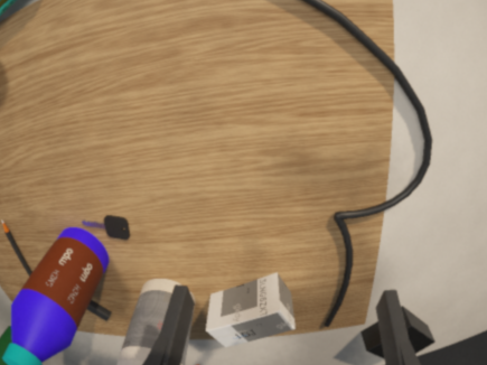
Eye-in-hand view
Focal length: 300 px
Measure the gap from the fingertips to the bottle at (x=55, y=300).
Roughly 17.9cm

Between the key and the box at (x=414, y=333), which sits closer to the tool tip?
The key

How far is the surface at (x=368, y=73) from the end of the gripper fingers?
Roughly 15.0cm

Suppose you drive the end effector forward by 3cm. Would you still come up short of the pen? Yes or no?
Yes

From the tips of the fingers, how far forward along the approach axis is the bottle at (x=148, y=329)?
Roughly 2.9cm

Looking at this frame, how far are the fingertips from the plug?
Roughly 27.9cm

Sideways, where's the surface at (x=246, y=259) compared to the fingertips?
Left 3.5cm

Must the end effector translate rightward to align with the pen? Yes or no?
No

